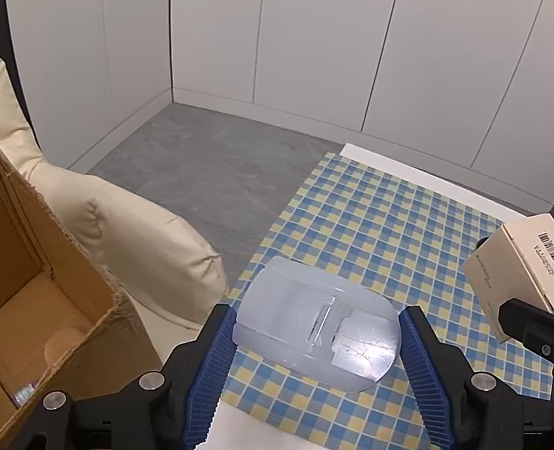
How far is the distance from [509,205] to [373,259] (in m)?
1.22

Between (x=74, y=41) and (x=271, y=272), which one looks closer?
(x=271, y=272)

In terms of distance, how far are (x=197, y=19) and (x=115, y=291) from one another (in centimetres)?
139.1

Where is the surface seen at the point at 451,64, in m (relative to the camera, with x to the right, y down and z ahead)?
(0.584, -0.556, 0.997)

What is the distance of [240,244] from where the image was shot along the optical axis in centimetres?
102.2

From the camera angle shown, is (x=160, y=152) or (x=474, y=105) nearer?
(x=474, y=105)

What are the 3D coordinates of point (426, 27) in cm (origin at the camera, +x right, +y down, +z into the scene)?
(48.0, -66.0, 94.5)

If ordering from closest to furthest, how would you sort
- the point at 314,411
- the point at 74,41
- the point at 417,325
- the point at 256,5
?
the point at 417,325 → the point at 314,411 → the point at 74,41 → the point at 256,5

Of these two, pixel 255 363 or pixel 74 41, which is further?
pixel 74 41

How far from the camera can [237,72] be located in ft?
4.42

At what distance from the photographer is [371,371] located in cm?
10.3

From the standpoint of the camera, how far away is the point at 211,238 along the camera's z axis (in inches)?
40.50

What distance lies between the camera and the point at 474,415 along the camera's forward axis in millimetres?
62

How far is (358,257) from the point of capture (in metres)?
0.42

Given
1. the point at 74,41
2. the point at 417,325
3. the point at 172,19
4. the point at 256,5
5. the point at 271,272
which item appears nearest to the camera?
the point at 417,325

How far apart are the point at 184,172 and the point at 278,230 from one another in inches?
34.18

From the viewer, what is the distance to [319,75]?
4.026 ft

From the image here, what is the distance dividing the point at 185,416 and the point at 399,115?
4.343 feet

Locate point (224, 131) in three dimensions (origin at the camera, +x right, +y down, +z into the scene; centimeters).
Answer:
(-22.2, -39.0, 141.5)

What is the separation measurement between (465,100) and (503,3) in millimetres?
399

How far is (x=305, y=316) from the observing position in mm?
112

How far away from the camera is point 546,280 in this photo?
4.94 inches

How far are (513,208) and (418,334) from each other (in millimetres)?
1521
